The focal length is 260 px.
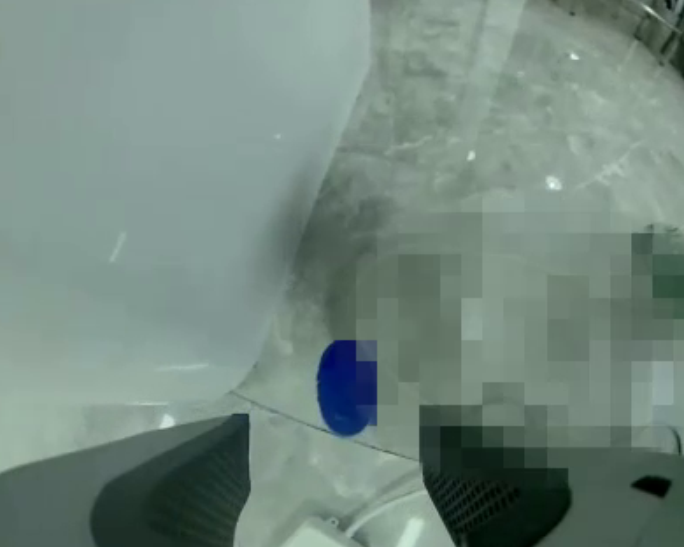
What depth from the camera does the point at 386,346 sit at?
1.043 ft

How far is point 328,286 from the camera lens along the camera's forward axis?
34.8 centimetres

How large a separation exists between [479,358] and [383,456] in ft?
0.550

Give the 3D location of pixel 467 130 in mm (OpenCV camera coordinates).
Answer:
(237, -271, 447)

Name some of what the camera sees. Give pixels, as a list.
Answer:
- blue bottle (346, 386)
- white bathtub (58, 100)

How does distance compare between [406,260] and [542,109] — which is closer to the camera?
[406,260]

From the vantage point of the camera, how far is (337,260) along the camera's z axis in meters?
0.362

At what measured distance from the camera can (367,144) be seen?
1.447 feet

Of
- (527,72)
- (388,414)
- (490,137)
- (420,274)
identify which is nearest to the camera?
(388,414)

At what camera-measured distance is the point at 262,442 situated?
26.9 centimetres

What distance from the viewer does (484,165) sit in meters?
0.416

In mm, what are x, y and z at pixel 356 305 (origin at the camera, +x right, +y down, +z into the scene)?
(19, 42, 338)

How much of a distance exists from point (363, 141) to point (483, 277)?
0.993ft

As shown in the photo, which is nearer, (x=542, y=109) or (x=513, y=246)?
(x=513, y=246)

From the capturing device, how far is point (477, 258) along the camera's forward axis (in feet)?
1.168

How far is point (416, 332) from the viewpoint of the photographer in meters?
0.323

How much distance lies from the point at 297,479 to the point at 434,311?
0.264 m

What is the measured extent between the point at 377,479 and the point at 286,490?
106 mm
